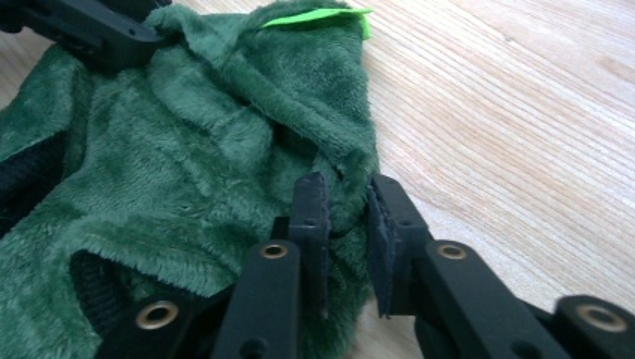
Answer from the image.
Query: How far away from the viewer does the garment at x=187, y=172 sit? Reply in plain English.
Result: About 3.8 inches from the camera.
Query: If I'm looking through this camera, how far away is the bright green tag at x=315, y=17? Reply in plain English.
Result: The bright green tag at x=315, y=17 sits about 4.2 inches away.
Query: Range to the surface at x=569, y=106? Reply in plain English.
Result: That's 4.8 inches.
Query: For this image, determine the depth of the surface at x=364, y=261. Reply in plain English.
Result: 3.4 inches.
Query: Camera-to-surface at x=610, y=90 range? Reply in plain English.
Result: 4.9 inches or so.
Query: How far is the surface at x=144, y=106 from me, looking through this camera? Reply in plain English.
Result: Its depth is about 4.6 inches.
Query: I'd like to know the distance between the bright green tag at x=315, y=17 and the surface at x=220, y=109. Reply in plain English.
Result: Roughly 1.7 inches.
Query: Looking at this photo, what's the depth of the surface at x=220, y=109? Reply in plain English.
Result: 4.4 inches or so.
